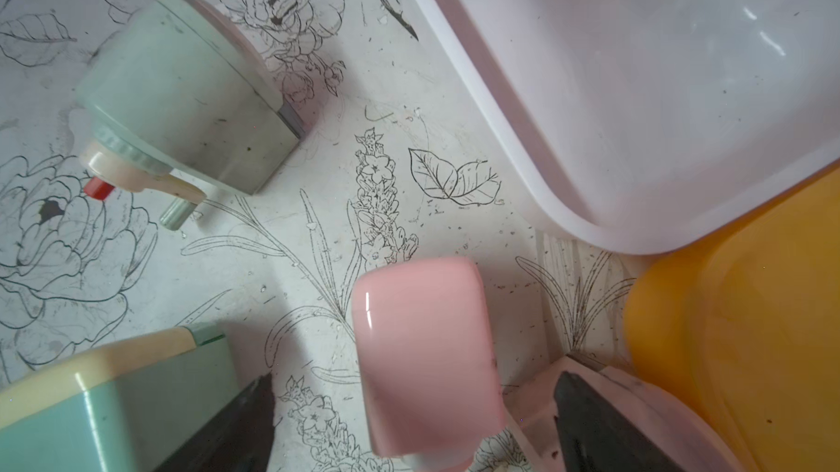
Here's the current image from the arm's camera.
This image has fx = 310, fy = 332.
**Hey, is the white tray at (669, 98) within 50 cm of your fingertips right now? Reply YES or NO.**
YES

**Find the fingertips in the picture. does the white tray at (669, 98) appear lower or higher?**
higher

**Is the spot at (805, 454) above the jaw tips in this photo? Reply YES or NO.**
NO

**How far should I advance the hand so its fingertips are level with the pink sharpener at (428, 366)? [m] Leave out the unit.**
0.020

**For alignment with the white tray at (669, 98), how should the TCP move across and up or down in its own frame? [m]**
right by 0.176 / up by 0.060

